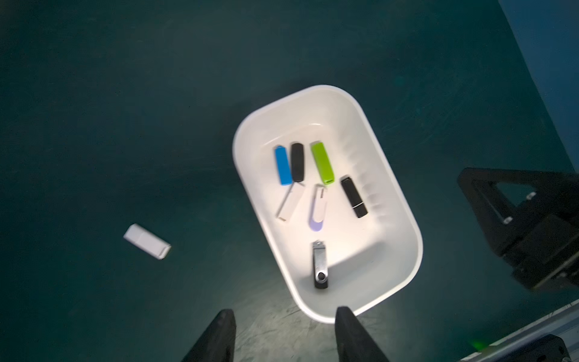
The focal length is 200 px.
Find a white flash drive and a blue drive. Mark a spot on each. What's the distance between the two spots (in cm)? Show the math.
White flash drive: pixel (296, 190), depth ≈ 28.7 cm
Blue drive: pixel (284, 171), depth ≈ 28.3 cm
Offset in the image plane ≈ 3.0 cm
Depth offset = 28.7 − 28.3 = 0.4 cm
Straight-line distance = √(offset in the image plane² + depth offset²) = √(3.0² + 0.4²) = 3.0 cm
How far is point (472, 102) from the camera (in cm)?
32.7
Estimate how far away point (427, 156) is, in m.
0.312
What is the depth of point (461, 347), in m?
0.291
